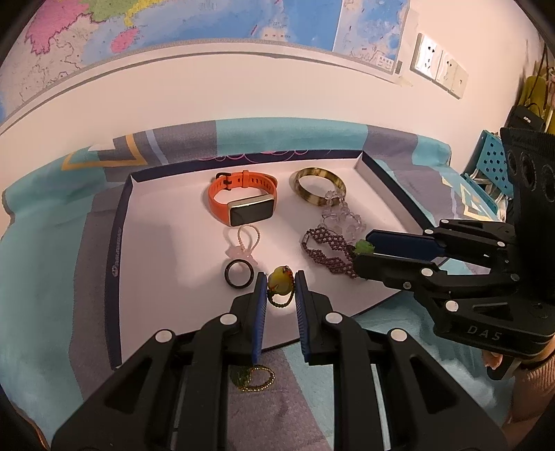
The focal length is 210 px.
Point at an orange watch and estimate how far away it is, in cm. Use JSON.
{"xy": [255, 209], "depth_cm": 18.3}
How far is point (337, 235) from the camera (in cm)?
18.8
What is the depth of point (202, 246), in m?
0.17
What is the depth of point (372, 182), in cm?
26.8
